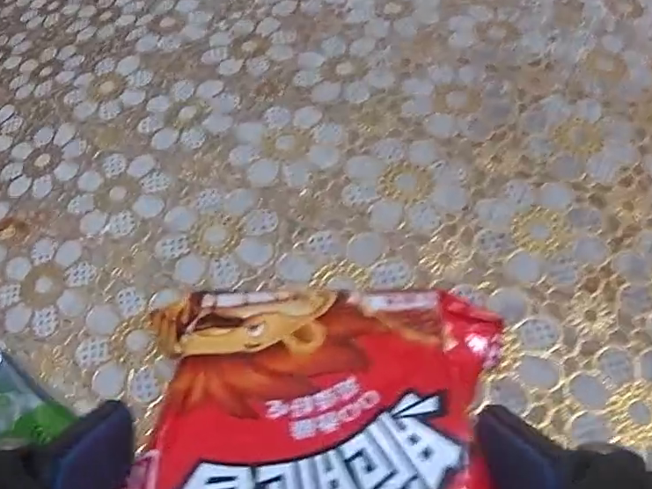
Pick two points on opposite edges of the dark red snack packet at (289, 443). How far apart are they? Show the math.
Real size ≈ 6.5 cm
Edges: (150, 443), (472, 443)
Size in pixels = 472 - 150 = 322 px
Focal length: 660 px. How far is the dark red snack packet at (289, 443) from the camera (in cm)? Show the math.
Distance from the camera = focal length × real size / size in pixels = 660 × 6.5 / 322 = 13.3 cm
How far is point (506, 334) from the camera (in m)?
0.188
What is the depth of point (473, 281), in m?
0.200
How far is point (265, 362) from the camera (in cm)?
14.1
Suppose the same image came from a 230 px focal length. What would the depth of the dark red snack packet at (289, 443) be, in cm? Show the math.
Distance from the camera = focal length × real size / size in pixels = 230 × 6.5 / 322 = 4.6 cm
